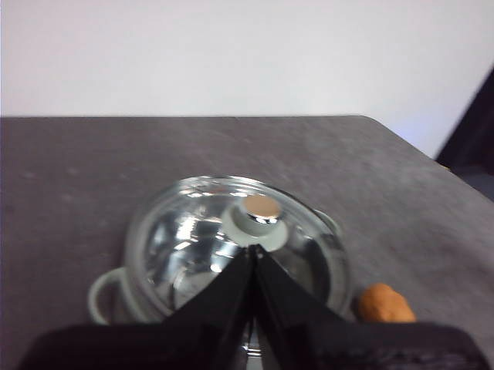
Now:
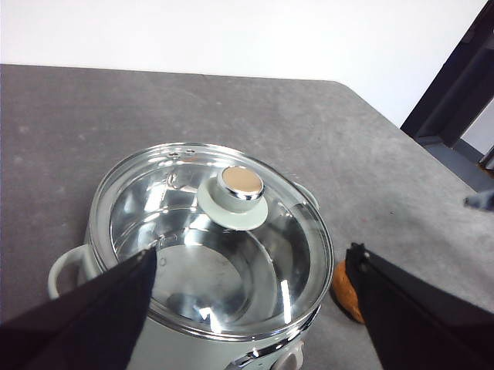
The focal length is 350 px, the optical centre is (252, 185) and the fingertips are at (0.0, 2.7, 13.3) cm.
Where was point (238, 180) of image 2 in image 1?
[257, 205]
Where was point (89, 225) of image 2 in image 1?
[125, 252]
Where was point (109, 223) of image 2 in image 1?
[143, 250]
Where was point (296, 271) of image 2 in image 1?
[316, 289]
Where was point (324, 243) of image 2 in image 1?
[343, 265]
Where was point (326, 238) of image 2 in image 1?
[345, 258]
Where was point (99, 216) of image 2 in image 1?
[134, 244]
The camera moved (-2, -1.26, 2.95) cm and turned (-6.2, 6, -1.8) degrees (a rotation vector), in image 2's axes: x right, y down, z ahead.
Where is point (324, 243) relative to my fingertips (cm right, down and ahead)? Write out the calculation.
Same point in image 1: (343, 265)
Lens distortion: small
With the camera's turn undone = (343, 265) rotated by (6.2, -6, 1.8) degrees = (302, 227)
Shift in x = 302 − 324 = -22 px
Pixels from centre = 302 − 252 = 50 px
Depth = (focal length × move right − pixels from centre × move ahead) ÷ shift = (350 × (-2) − 50 × 2.95) ÷ (-22) = (-700 − 147.5) ÷ (-22) = -847.5 ÷ (-22) = 38.5 cm
Right of the camera = (x − centre x) × depth ÷ focal length = (324 − 252) × 38.5 ÷ 350 = 7.9 cm
Down from the camera = (y − centre y) × depth ÷ focal length = (243 − 185) × 38.5 ÷ 350 = 6.4 cm
Offset = (right, down, depth) − fingertips = (7.9, 6.4, 38.5) − (0.0, 2.7, 13.3) = (7.9, 3.7, 25.2) cm
Between the fingers? no
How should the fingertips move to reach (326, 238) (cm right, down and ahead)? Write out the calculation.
Same point in image 1: (345, 258)
Lens distortion: small
With the camera's turn undone = (345, 258) rotated by (6.2, -6, 1.8) degrees = (304, 220)
Shift in x = 304 − 326 = -22 px
Pixels from centre = 304 − 252 = 52 px
Depth = (focal length × move right − pixels from centre × move ahead) ÷ shift = (350 × (-2) − 52 × 2.95) ÷ (-22) = (-700 − 153.4) ÷ (-22) = -853.4 ÷ (-22) = 38.8 cm
Right of the camera = (x − centre x) × depth ÷ focal length = (326 − 252) × 38.8 ÷ 350 = 8.2 cm
Down from the camera = (y − centre y) × depth ÷ focal length = (238 − 185) × 38.8 ÷ 350 = 5.9 cm
Offset = (right, down, depth) − fingertips = (8.2, 5.9, 38.8) − (0.0, 2.7, 13.3) = (8.2, 3.2, 25.5) cm
Between the fingers? no
